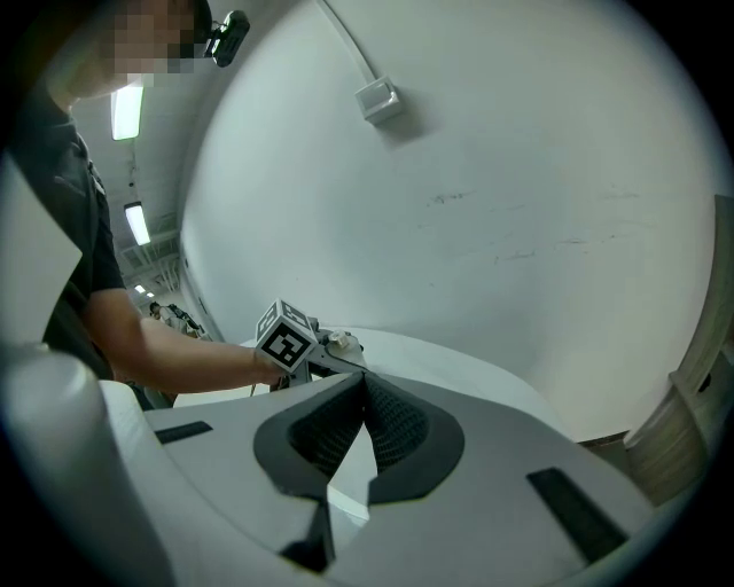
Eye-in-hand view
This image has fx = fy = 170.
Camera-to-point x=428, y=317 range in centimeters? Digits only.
45.9

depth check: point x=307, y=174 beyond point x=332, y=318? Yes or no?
No

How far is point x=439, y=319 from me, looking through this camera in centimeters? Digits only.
44.4

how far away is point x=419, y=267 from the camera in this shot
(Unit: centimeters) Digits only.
41.9

